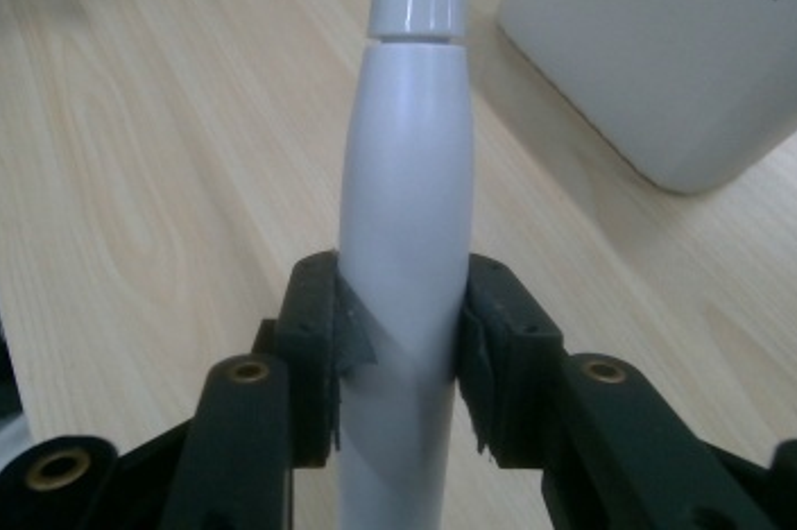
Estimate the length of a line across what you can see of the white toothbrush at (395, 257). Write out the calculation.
True size: about 2.3 cm
Endpoints: (340, 255), (467, 261)
Apparent size = sqrt((467 - 340)^2 + (261 - 255)^2) = 127 px
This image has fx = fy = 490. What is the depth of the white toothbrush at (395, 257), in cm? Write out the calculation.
Distance from the camera = focal length * true size / apparent size = 490 * 2.3 / 127 = 8.9 cm
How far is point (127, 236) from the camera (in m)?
0.218
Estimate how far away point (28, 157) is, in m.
0.236
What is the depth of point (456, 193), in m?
0.083
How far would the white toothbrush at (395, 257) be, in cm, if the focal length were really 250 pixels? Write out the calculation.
Distance from the camera = focal length * true size / apparent size = 250 * 2.3 / 127 = 4.5 cm
